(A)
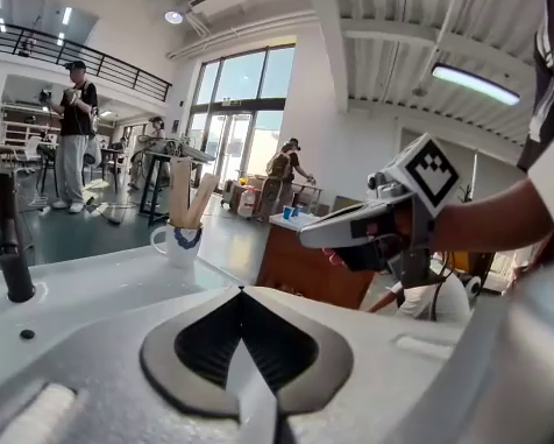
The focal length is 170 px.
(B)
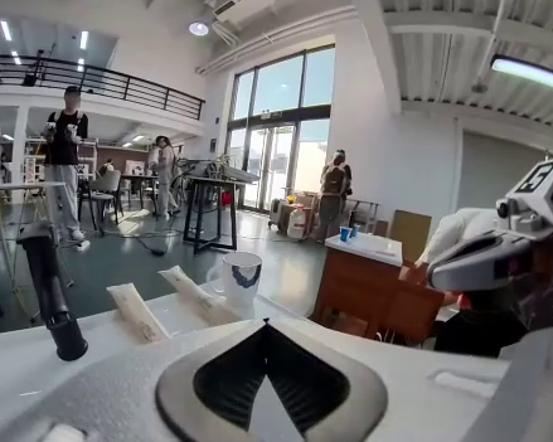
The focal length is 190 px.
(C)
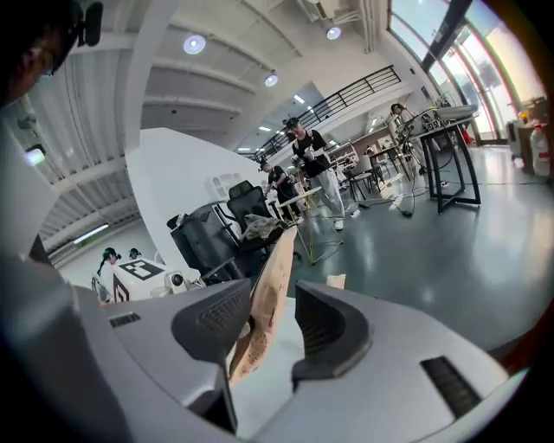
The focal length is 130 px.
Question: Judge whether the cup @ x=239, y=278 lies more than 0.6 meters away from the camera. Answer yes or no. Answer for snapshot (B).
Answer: No.

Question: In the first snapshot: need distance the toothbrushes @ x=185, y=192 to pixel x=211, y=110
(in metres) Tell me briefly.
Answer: Straight line: 5.45 meters.

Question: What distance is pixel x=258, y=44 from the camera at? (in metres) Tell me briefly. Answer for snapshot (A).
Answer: Depth: 3.35 meters.

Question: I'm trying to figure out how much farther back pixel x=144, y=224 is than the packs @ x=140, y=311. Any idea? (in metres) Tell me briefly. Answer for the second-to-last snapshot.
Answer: By about 2.19 meters.

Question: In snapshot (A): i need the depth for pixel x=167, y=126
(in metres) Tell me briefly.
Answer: About 4.61 meters from the camera.

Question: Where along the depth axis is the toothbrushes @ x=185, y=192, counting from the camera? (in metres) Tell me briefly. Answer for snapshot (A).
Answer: About 0.31 meters.

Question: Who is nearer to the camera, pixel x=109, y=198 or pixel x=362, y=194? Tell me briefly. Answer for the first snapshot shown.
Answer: Closer: pixel x=109, y=198

